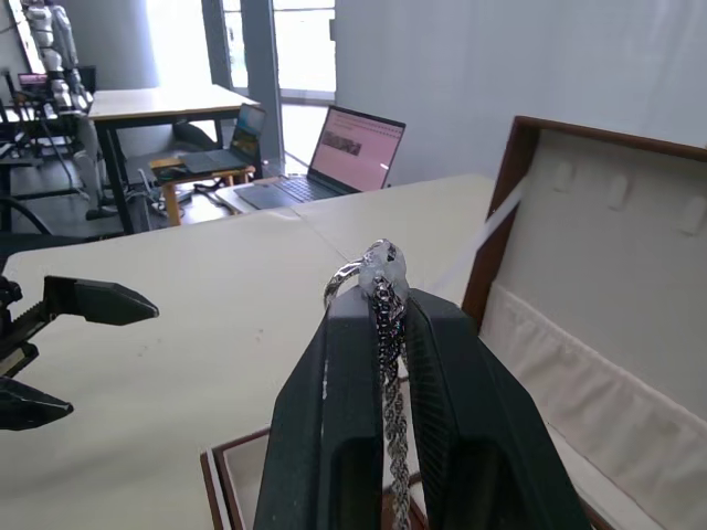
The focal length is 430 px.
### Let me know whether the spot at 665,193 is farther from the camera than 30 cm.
No.

